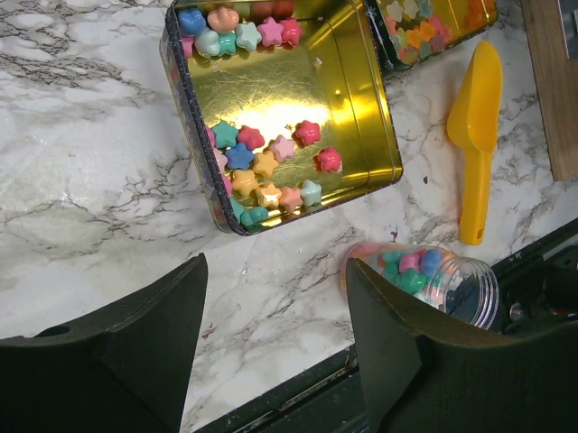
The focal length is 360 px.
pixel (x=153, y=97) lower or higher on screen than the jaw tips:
Higher.
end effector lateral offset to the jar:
Right by 13.6 centimeters.
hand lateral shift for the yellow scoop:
Right by 20.8 centimeters.
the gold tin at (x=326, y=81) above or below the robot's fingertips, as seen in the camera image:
Above.
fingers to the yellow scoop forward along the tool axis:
25.3 centimeters.
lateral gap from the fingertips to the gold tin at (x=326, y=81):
Right by 4.1 centimeters.
